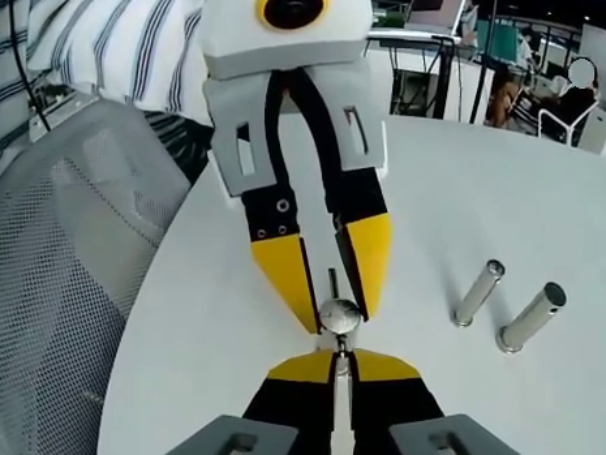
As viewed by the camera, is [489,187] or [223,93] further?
[489,187]

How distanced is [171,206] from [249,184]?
237mm

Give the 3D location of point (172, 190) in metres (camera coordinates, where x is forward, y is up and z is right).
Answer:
(0.315, 0.045, -0.163)

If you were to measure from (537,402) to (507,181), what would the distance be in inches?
12.16

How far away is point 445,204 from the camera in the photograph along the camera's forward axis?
0.924 feet

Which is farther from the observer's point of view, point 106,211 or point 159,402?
point 106,211

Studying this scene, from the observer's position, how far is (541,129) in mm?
1397

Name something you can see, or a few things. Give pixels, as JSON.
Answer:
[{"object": "mesh chair", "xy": [39, 288]}]

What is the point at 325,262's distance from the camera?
0.232 metres

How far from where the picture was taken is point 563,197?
28.5 cm

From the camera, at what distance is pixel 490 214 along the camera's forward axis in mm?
265

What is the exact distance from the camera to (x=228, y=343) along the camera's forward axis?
7.09 inches

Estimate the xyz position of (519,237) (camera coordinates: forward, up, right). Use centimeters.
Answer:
(23.4, -1.1, 23.4)

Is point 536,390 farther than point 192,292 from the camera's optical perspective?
No

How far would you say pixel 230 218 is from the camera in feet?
0.927

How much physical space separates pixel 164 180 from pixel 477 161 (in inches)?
17.45

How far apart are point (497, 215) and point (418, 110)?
237.5cm

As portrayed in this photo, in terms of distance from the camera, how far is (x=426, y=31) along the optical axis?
427 mm
